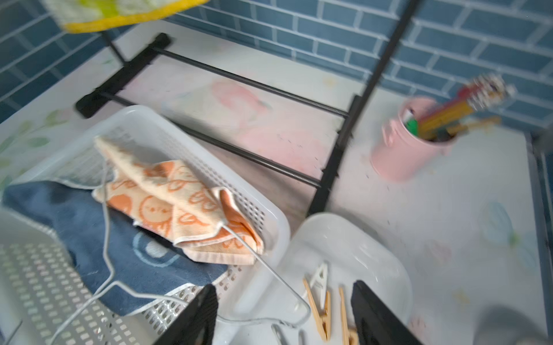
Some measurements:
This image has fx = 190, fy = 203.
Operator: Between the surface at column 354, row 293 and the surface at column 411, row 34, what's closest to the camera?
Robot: The surface at column 354, row 293
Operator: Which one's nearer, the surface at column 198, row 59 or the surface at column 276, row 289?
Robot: The surface at column 276, row 289
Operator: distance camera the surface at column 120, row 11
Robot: 0.332 m
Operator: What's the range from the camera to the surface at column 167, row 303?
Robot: 0.293 m
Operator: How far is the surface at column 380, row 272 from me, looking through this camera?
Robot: 0.293 m
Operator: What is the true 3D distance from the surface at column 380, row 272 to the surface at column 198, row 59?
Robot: 0.645 m
